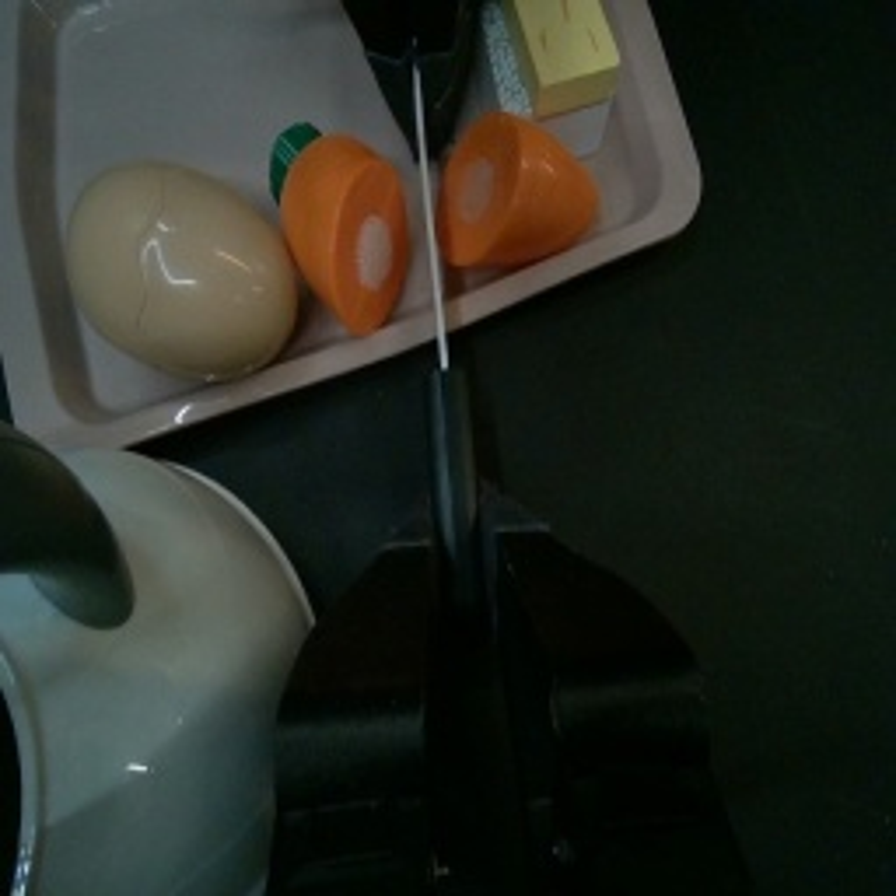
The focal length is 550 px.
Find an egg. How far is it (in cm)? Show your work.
Location: (187, 271)
Endpoints: (68, 271), (292, 271)
Apparent size = 292 - 68 = 224 px
Actual size: about 6.0 cm
Distance from the camera = focal length * actual size / apparent size = 550 * 6.0 / 224 = 14.7 cm
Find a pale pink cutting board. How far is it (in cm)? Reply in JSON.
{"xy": [106, 89], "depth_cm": 19.7}
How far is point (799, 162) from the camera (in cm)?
19.5
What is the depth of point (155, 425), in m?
0.162
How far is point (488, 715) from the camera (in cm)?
15.8
